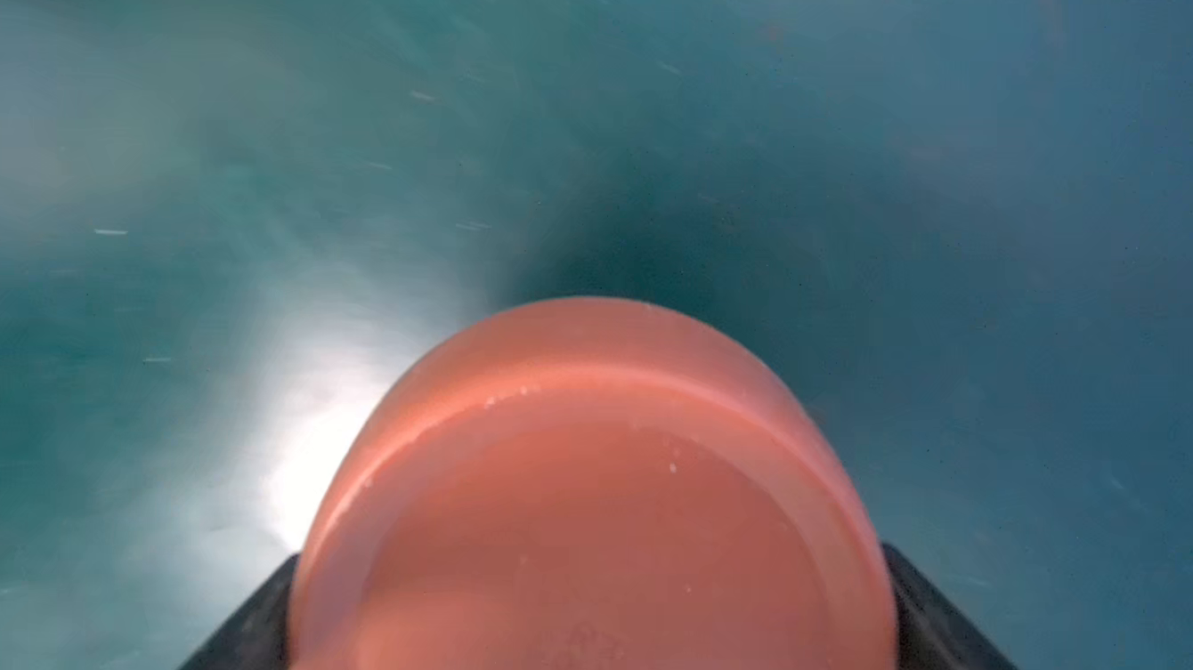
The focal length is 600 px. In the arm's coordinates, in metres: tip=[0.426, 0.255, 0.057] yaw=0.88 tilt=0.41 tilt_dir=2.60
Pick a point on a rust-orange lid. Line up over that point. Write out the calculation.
Rust-orange lid: pixel (592, 450)
Where the gripper would land: (574, 593)
Offset right in the image ~ 0.003 m
Offset up in the image ~ 0.029 m
Image right, in the arm's axes = (cos(yaw), sin(yaw)) = (cos(0.88), sin(0.88)) = (0.637, 0.771)
Image up, in the arm's axes = (-sin(yaw), cos(yaw)) = (-0.771, 0.637)
Move = offset right * image right + offset up * image up = 0.003 * (0.637, 0.771) + 0.029 * (-0.771, 0.637) = (-0.020, 0.021) m
Goal = tip + move = (0.426, 0.255) + (-0.020, 0.021) = (0.406, 0.276) m
Length of the move = sqrt((-0.020)**2 + 0.021**2) = 0.029 m
Lined up before moving (within 0.02 m)? 0.029 >= 0.02, so no
